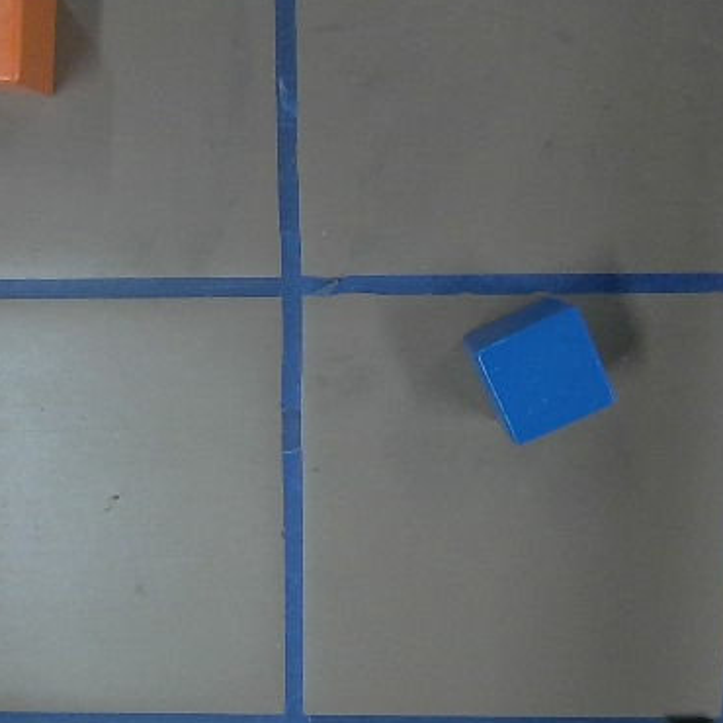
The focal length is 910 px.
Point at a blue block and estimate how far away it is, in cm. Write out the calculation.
Pixel: (538, 364)
Endpoints: (489, 392), (592, 346)
Size in the image = √((592 - 489)² + (392 - 346)²) = 113 px
Physical size ≈ 5.0 cm
Depth = focal length × physical size / size in the image = 910 × 5.0 / 113 = 40.3 cm
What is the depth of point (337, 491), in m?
0.48
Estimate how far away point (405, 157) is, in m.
0.44
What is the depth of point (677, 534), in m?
0.47
